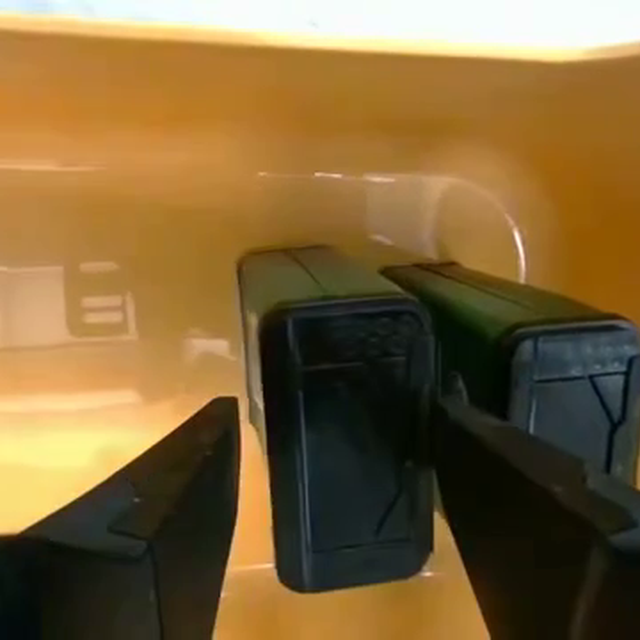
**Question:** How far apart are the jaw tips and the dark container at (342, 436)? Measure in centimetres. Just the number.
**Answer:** 0.5

